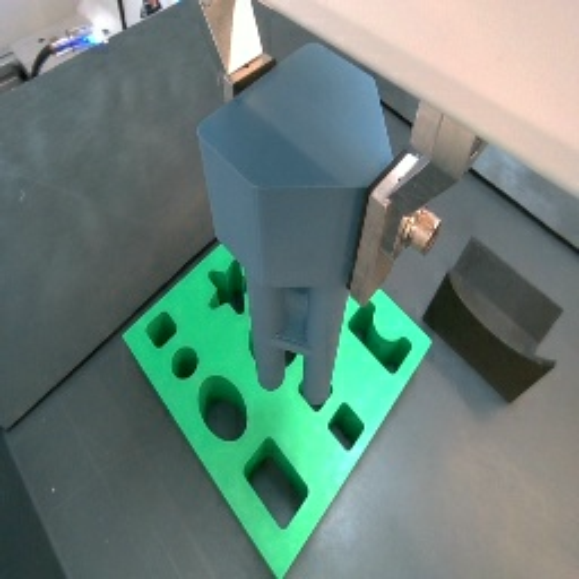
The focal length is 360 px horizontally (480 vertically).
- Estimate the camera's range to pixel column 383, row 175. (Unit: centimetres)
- It's 11.7cm away.
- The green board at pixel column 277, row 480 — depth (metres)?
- Roughly 0.357m.
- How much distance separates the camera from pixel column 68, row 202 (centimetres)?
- Around 37.8cm.
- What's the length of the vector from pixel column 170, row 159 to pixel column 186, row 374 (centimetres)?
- That's roughly 19.9cm.
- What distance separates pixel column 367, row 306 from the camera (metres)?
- Somewhere near 0.403m.
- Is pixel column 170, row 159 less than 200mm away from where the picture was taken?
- no
